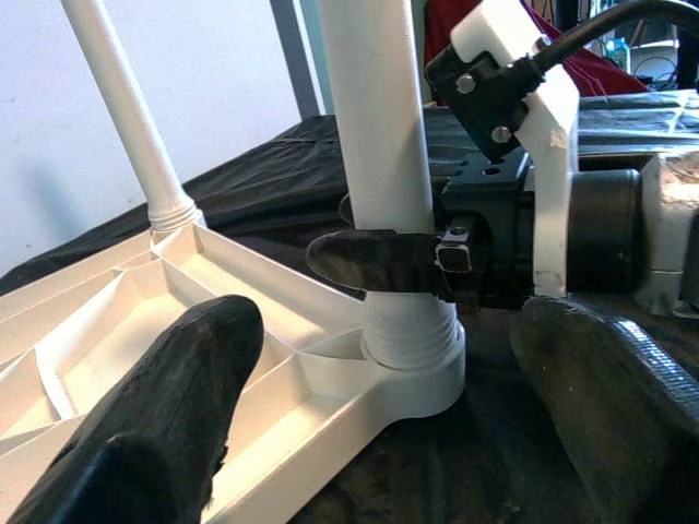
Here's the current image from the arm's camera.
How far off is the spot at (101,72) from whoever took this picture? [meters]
It's 0.339 meters away.
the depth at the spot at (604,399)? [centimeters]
Somewhere near 7.3 centimeters.
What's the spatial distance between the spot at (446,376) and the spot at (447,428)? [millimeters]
roughly 23 millimeters
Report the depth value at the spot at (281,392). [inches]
About 8.2 inches from the camera.
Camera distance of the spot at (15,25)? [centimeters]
47.9 centimeters.
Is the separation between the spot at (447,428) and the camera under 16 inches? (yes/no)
yes
